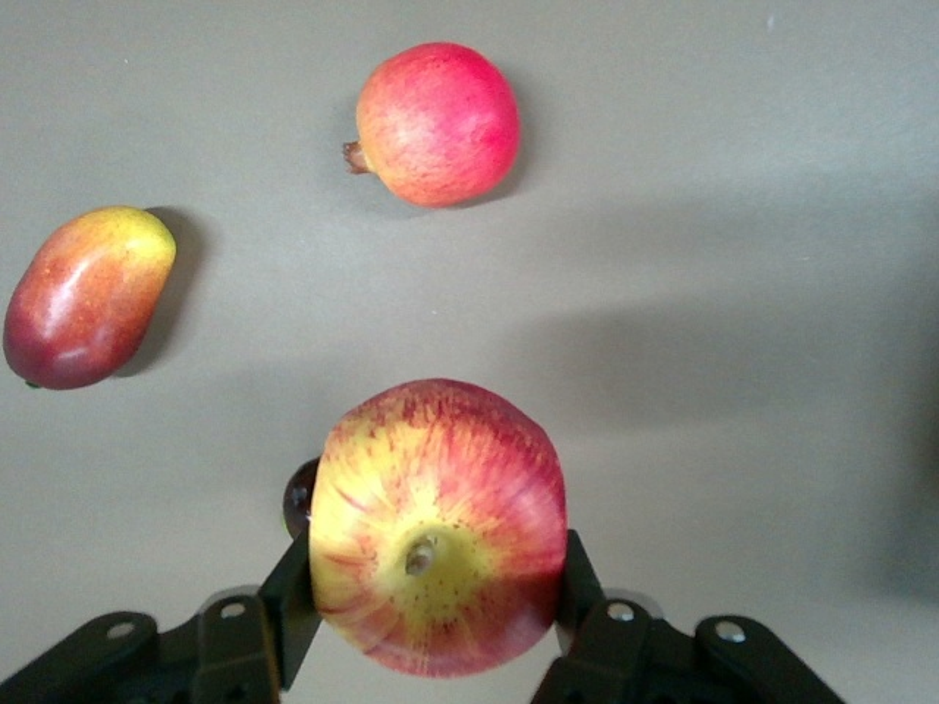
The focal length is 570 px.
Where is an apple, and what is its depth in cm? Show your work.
Position in the image: (437, 512)
Opposite edges: (437, 379), (437, 676)
Span in pixels = 676 - 379 = 297 px
True span: about 7.0 cm
Distance = focal length * true span / span in pixels = 570 * 7.0 / 297 = 13.4 cm
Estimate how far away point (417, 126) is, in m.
0.25
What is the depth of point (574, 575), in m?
0.13
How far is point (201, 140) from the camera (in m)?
0.33
